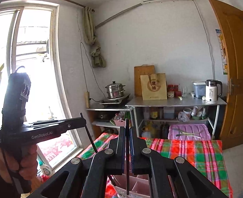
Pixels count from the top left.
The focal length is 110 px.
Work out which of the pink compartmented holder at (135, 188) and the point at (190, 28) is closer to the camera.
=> pink compartmented holder at (135, 188)
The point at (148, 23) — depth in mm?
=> 1280
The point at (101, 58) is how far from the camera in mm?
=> 1716
